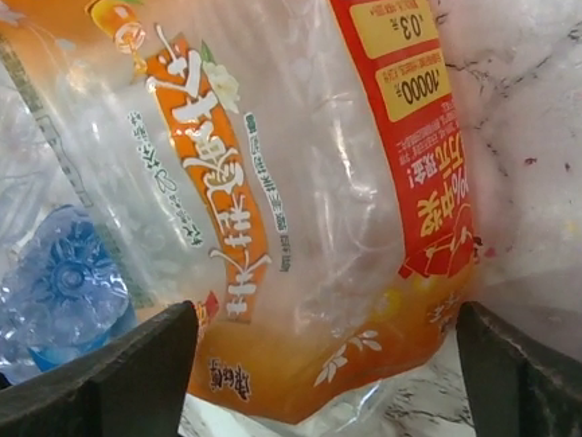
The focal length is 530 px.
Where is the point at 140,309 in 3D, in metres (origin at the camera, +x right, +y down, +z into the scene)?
(-0.051, 0.031, 0.183)

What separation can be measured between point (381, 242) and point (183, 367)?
6.6 cm

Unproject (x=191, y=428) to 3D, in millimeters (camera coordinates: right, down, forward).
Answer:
(-51, 109, 274)

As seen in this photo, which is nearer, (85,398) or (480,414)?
(85,398)

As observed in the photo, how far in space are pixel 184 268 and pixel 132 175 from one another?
0.03m

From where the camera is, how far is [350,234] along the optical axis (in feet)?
0.36

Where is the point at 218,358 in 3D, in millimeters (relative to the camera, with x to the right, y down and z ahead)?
(-19, 37, 139)

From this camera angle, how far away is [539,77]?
119 mm

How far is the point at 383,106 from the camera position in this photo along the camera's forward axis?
0.10 meters

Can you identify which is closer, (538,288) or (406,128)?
(406,128)

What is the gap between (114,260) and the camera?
181 mm

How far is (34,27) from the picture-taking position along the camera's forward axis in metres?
0.15

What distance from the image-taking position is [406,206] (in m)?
0.11

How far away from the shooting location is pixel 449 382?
0.16 m

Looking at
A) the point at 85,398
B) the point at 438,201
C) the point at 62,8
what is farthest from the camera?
the point at 62,8

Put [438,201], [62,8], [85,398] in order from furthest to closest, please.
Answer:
[62,8], [438,201], [85,398]

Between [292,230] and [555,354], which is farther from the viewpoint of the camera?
[292,230]

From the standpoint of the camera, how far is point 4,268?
0.37 meters

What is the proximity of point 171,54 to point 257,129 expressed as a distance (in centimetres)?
3.0

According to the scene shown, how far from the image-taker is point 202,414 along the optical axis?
0.863ft

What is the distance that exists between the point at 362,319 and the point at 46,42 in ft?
0.36

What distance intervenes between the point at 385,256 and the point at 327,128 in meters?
0.03

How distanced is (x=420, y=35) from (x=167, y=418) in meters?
0.10
